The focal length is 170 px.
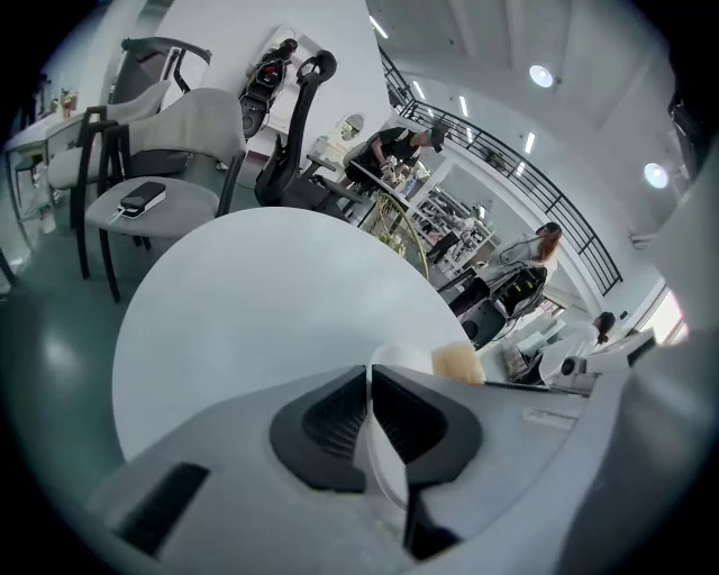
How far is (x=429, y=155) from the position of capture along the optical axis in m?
4.023

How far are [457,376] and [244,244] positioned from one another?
0.241m

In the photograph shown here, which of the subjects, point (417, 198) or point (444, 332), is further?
point (417, 198)

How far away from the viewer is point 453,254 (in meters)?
3.667

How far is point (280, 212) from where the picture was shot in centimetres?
22.1

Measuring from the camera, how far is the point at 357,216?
247.8 cm

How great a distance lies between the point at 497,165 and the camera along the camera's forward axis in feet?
10.653

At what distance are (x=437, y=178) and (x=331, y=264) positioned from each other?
4916mm

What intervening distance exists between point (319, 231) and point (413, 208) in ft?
15.281

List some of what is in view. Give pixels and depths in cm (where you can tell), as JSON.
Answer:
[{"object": "grey chair", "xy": [157, 208]}, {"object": "sponge", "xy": [457, 363], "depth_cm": 11.8}]

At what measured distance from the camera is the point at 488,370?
214.5 centimetres

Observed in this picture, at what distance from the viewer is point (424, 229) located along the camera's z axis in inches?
173.63

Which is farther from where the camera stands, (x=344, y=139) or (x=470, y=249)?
(x=470, y=249)

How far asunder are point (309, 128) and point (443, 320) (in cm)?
320.8

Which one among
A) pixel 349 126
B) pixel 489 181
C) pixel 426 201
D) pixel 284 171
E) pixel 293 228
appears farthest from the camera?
pixel 426 201

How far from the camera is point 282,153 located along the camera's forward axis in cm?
69.4

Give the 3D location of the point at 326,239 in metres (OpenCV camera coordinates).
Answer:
(-0.062, -0.070, 0.264)

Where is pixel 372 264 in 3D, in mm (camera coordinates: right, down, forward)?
(13, -35, 311)
